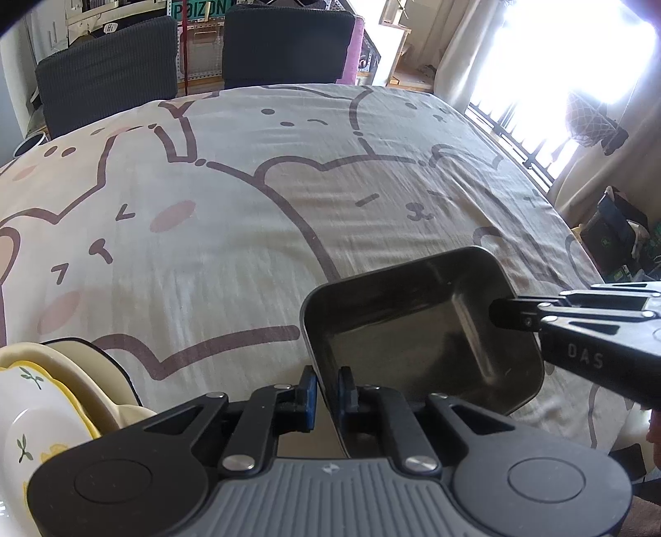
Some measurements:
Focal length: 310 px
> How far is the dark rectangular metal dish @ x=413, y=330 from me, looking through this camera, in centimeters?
It's 21.1 cm away.
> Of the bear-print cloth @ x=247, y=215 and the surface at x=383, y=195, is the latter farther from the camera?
Yes.
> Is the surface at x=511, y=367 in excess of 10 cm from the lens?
Yes.
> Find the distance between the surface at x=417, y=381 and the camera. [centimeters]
The camera is 20.3 cm from the surface at x=417, y=381.
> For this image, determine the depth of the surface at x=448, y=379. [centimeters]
20.1 cm.
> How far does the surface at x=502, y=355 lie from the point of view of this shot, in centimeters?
18.6 cm from the camera.
